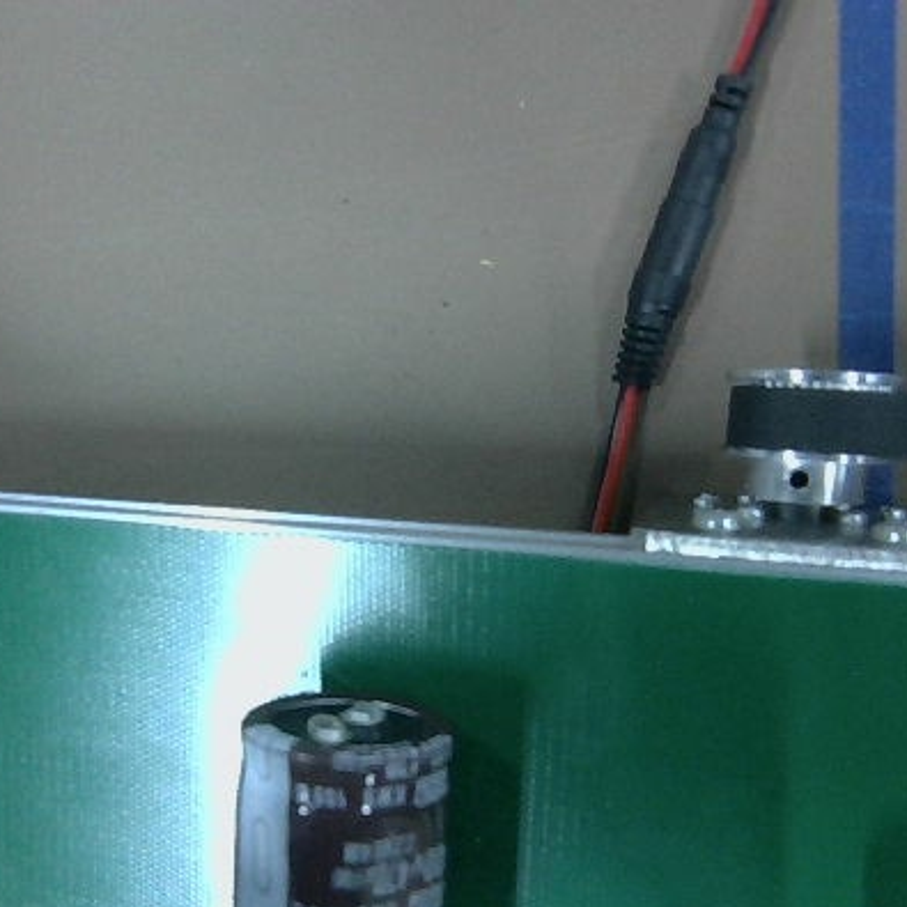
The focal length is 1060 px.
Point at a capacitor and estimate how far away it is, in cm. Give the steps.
Position in the image: (343, 791)
Edge pixels: (235, 894), (441, 905)
Size in pixels = √((441 − 235)² + (905 − 894)²) = 206 px
Real size ≈ 3.0 cm
Distance = focal length × real size / size in pixels = 1060 × 3.0 / 206 = 15.4 cm
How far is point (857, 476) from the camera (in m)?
0.170
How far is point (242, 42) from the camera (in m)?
0.230
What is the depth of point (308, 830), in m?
0.144
